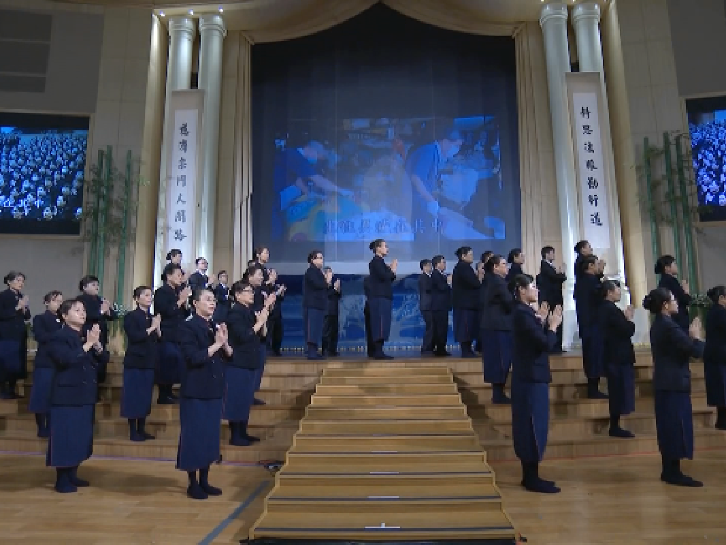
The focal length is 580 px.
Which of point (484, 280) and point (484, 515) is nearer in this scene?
point (484, 515)

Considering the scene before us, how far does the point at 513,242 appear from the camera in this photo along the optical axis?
9915 mm

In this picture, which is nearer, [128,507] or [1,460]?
[128,507]

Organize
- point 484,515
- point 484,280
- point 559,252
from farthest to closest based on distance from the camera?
1. point 559,252
2. point 484,280
3. point 484,515

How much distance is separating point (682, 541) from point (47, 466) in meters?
4.35

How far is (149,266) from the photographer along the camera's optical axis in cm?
939

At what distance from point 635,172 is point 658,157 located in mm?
390

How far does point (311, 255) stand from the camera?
6.21m

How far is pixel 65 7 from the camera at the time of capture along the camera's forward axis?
9.63m

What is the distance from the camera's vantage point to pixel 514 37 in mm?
10363

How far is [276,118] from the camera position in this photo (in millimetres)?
10578

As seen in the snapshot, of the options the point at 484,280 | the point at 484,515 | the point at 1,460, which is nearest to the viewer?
the point at 484,515

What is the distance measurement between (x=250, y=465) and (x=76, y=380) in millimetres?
1500

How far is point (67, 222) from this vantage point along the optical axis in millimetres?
9087

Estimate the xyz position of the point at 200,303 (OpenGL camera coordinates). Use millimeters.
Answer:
(-1121, -214, -4018)

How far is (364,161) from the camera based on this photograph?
10.4 metres

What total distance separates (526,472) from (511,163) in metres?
7.20

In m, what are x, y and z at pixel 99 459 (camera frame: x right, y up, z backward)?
(-2.24, -1.59, -4.98)

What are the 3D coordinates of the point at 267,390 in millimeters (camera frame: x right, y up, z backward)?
(-925, -1143, -5645)

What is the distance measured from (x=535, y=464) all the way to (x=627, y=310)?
159cm

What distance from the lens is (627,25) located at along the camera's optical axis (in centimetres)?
906

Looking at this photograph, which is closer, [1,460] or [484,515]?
[484,515]

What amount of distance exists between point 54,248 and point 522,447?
7.96 m
